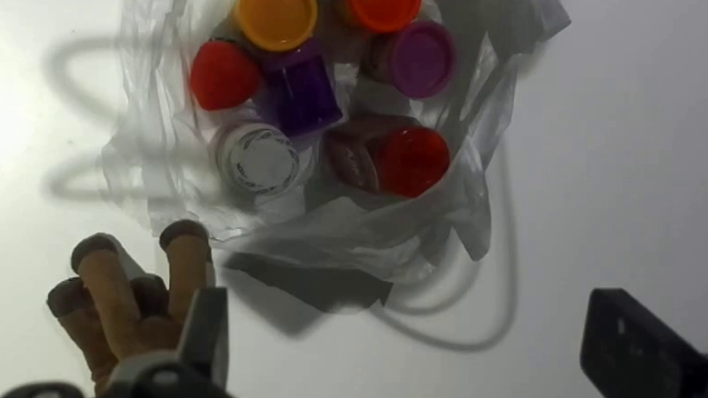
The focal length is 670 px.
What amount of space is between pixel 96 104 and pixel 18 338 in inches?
6.83

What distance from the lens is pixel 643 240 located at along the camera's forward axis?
634 millimetres

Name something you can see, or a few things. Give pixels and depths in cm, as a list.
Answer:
- red-lidded jar [413, 160]: 41.0 cm
- white-capped bottle [263, 158]: 40.0 cm

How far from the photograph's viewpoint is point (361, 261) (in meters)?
0.432

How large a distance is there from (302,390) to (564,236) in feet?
0.863

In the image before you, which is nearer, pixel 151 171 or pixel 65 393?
pixel 65 393

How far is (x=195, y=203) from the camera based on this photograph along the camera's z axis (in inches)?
17.56

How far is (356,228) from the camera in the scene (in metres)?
0.425

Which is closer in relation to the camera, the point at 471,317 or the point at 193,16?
the point at 193,16

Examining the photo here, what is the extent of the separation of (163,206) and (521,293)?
0.324 meters

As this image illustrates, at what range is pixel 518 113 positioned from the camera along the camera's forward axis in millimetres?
560

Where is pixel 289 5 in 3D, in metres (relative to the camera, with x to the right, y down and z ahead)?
(-0.042, -0.122, 0.424)

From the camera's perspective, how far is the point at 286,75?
17.65 inches

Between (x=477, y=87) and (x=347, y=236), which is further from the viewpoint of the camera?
(x=477, y=87)

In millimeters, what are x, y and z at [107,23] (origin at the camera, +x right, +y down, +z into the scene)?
(-164, -117, 432)

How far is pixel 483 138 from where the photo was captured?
50.3 cm

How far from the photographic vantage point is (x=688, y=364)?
13.1 centimetres

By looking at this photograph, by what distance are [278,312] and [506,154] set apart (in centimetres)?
22.7
